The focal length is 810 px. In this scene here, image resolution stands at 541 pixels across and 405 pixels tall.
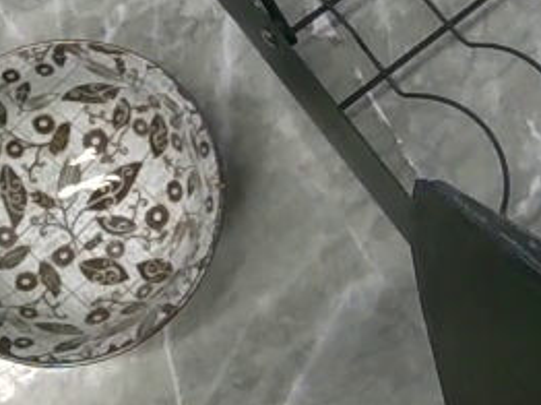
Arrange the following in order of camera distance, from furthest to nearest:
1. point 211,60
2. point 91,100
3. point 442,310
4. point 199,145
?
1. point 211,60
2. point 91,100
3. point 199,145
4. point 442,310

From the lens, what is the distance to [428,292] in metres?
0.145

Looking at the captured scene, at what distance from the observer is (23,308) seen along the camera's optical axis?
12.30 inches

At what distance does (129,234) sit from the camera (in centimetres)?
33.2

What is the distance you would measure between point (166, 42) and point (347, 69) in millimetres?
81

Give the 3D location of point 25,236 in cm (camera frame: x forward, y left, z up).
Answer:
(32.9, 10.0, -1.4)

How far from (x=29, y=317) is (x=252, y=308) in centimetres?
8.9

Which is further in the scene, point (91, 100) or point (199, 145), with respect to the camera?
point (91, 100)

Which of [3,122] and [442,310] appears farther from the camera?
[3,122]

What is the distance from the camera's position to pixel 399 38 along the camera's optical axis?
0.353 metres

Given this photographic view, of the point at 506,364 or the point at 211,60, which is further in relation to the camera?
the point at 211,60

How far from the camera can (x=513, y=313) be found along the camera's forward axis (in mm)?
105

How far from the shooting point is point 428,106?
1.144ft

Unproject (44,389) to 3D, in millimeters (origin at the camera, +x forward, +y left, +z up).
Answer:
(334, 92, -75)

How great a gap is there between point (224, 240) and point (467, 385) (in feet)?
0.735

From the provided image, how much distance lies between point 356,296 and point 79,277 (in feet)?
0.369

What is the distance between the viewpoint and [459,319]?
0.417ft

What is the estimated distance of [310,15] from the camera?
1.149 feet

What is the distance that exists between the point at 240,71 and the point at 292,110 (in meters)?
0.029

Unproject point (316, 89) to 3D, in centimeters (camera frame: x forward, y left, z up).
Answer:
(28.7, -1.6, 4.0)

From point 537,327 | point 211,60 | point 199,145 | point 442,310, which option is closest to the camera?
point 537,327

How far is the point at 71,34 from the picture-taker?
35.2 cm

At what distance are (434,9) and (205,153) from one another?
0.132 metres
